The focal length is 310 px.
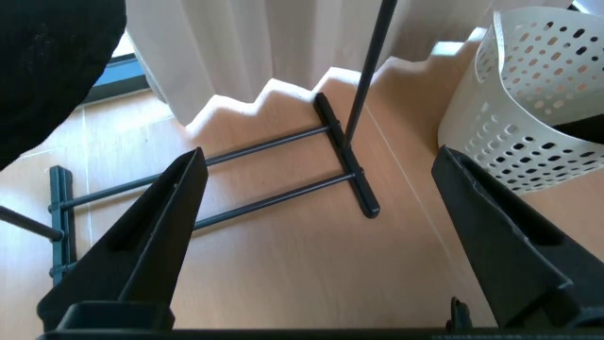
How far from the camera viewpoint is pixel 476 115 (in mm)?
675

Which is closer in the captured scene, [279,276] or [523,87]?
[279,276]

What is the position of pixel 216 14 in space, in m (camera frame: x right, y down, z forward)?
(-0.170, -0.325, 0.642)

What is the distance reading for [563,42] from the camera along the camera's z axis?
760 millimetres

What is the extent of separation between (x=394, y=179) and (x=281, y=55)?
0.47 m

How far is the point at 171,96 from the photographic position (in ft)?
2.48

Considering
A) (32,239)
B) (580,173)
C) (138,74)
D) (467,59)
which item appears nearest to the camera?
(580,173)

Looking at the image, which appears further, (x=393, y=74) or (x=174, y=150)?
(x=393, y=74)

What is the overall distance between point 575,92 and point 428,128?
367 mm

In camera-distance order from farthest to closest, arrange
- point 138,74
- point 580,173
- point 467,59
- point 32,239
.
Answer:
point 467,59 > point 138,74 > point 32,239 > point 580,173

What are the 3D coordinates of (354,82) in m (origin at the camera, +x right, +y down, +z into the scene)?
(0.185, -0.288, 1.012)

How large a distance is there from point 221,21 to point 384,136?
0.54 metres

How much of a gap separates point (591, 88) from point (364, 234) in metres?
0.69

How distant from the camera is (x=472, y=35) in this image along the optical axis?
3.423ft

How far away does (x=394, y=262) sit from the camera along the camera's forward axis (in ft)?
2.47

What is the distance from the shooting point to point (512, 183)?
2.430ft

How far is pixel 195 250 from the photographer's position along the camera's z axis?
756mm

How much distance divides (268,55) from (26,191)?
2.441 feet

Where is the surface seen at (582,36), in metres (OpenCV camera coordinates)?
(0.686, -0.322, 0.736)

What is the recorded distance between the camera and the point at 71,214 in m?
0.79

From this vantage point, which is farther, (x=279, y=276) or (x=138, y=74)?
(x=138, y=74)

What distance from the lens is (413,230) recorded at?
78.9 cm

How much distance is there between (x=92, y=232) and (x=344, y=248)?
64.0 cm
